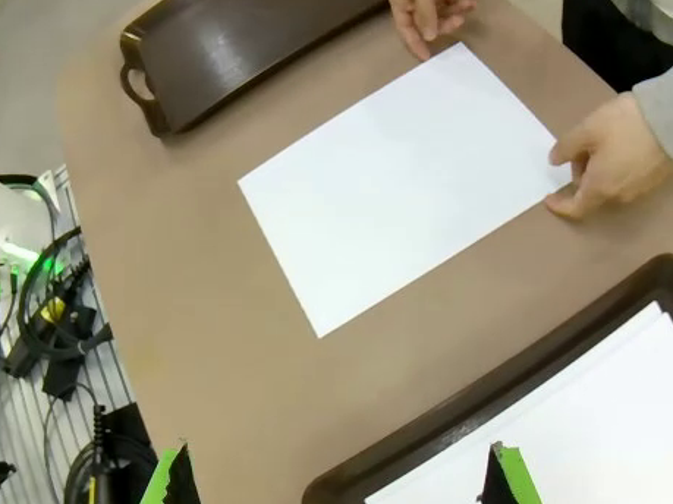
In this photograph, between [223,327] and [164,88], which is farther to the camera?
[164,88]

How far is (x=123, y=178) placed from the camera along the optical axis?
0.645 meters

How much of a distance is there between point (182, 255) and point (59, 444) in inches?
15.84

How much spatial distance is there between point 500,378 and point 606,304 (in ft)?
0.356

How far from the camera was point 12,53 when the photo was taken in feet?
8.961

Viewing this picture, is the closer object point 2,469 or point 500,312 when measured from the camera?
point 500,312

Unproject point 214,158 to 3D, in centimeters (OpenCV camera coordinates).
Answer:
(-14.2, -11.1, 60.5)

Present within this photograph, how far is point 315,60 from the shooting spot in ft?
2.018

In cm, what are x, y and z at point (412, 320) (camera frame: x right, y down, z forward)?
(6.7, 6.0, 46.2)

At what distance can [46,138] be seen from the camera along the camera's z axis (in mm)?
2204

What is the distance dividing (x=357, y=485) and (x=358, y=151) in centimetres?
32.8

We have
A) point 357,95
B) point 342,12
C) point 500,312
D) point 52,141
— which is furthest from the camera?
point 52,141

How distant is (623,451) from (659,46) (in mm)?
470

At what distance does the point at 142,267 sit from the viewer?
57.9 cm

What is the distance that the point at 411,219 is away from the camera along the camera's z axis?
0.499 m

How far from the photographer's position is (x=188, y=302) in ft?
1.779

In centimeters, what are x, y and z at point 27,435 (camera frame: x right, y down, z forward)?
(-50.7, 28.8, 72.1)

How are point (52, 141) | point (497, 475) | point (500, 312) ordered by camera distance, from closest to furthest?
point (497, 475), point (500, 312), point (52, 141)

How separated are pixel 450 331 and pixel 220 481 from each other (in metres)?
0.256

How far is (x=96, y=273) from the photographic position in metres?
0.600

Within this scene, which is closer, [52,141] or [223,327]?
[223,327]

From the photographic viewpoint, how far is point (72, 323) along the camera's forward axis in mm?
744

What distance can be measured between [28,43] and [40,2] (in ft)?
1.508
